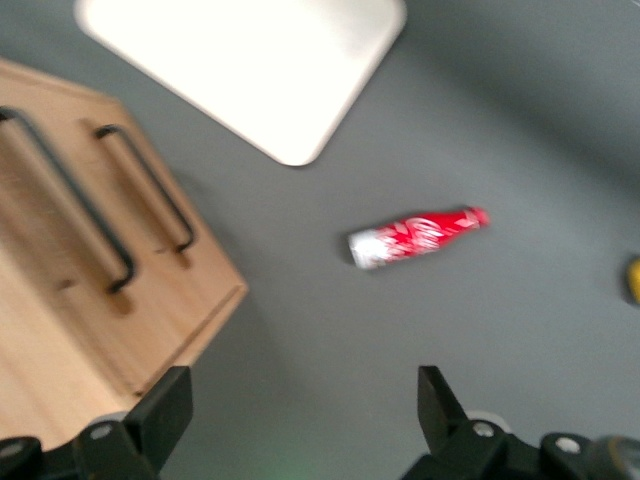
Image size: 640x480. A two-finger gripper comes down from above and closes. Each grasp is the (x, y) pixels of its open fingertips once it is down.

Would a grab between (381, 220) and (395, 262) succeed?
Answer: Yes

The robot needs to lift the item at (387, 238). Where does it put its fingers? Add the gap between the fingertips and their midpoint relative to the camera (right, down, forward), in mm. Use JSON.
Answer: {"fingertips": [[411, 210], [423, 254]], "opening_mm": 69, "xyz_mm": [136, -12, 567]}

